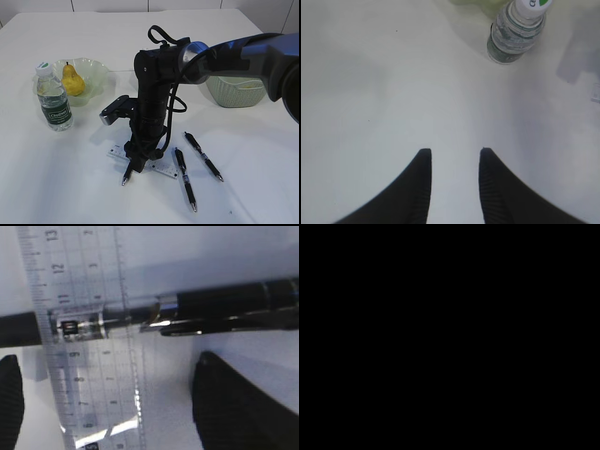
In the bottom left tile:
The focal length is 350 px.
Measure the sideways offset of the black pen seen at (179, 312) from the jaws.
22 mm to the right.
